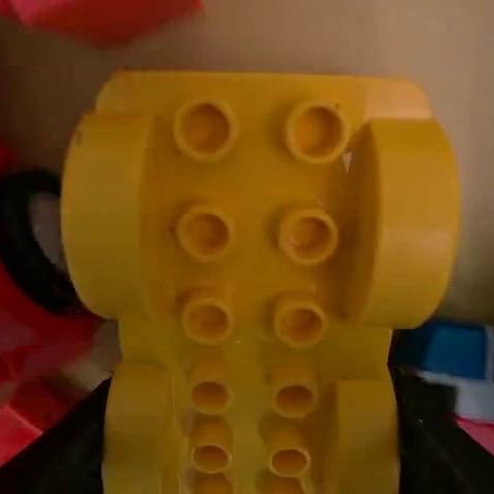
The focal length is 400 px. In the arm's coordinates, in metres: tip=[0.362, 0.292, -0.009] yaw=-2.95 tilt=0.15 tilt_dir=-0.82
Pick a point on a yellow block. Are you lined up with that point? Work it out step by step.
Yellow block: at (261, 221)
Going straight down, the gripper lands at: (250, 396)
Offset right in the image ≈ 0.004 m
Offset up in the image ≈ 0.046 m
Image right, in the arm's axes = (cos(yaw), sin(yaw)) = (cos(-2.95), sin(-2.95)) = (-0.982, -0.190)
Image up, in the arm's axes = (-sin(yaw), cos(yaw)) = (0.190, -0.982)
Move = offset right × image right + offset up × image up = 0.004 × (-0.982, -0.190) + 0.046 × (0.190, -0.982) = (0.005, -0.046) m
Goal = tip + move = (0.362, 0.292) + (0.005, -0.046) = (0.367, 0.246) m
Length of the move = √(0.005² + (-0.046)²) = 0.046 m
Lined up (within 0.02 m)? 0.046 ≥ 0.02, so no
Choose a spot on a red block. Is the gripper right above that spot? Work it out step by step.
Red block: at (35, 407)
Going straight down, the gripper lands at: (250, 396)
Offset right in the image ≈ -0.053 m
Offset up in the image ≈ -0.004 m
Image right, in the arm's axes = (cos(yaw), sin(yaw)) = (cos(-2.95), sin(-2.95)) = (-0.982, -0.190)
Image up, in the arm's axes = (-sin(yaw), cos(yaw)) = (0.190, -0.982)
Move = offset right × image right + offset up × image up = -0.053 × (-0.982, -0.190) + (-0.004) × (0.190, -0.982) = (0.051, 0.014) m
Goal = tip + move = (0.362, 0.292) + (0.051, 0.014) = (0.413, 0.306) m
Length of the move = √(0.051² + 0.014²) = 0.053 m
Lined up (within 0.02 m)? 0.053 ≥ 0.02, so no
